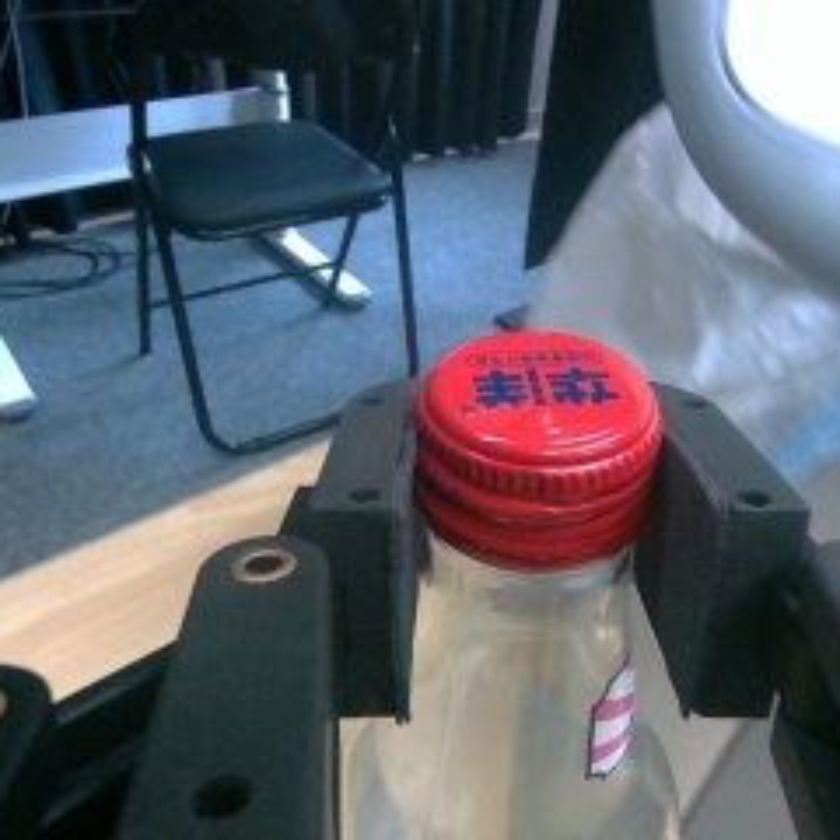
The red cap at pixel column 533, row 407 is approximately 2.7 cm in width.
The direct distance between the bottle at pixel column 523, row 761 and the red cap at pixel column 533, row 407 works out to 4.5 cm.
